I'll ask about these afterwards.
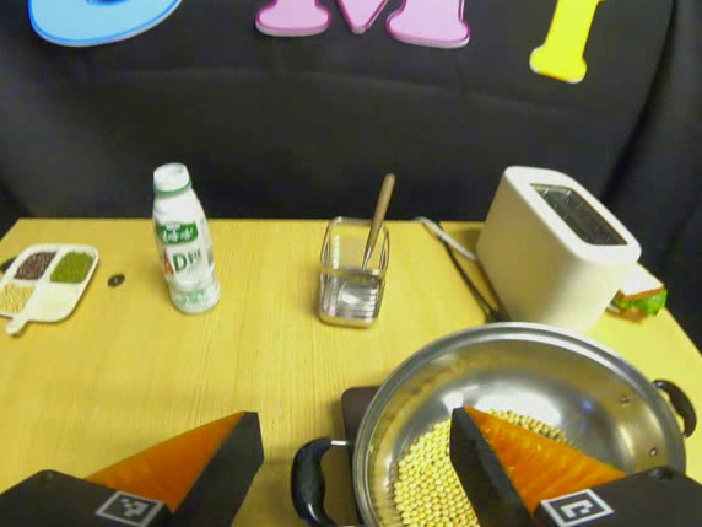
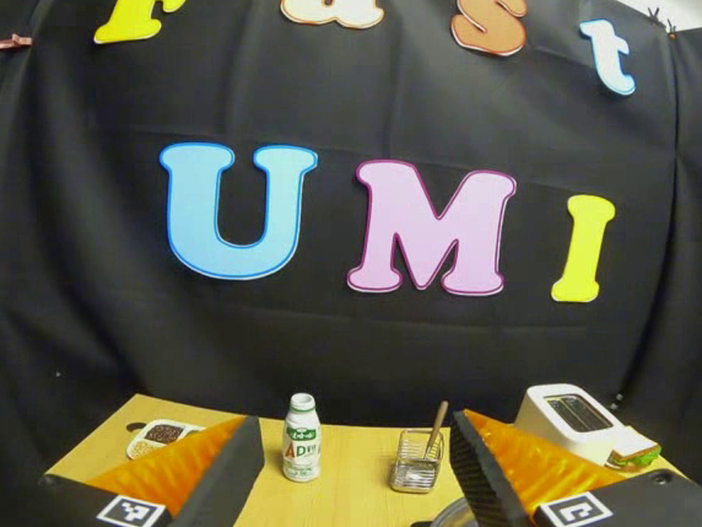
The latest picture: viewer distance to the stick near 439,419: 63.9 centimetres
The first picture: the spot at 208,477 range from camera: 9.4 centimetres
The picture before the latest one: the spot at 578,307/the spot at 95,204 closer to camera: The spot at 578,307
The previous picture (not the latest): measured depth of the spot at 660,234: 77.5 centimetres
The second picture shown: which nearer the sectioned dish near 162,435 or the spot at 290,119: The sectioned dish near 162,435
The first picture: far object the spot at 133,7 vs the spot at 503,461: The spot at 133,7
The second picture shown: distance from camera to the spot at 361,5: 75.5 centimetres
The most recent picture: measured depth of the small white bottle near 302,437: 57.6 centimetres
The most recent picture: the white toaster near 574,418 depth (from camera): 54.9 centimetres
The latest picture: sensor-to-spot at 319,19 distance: 75.5 centimetres
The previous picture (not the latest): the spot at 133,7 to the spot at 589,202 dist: 74.5 centimetres
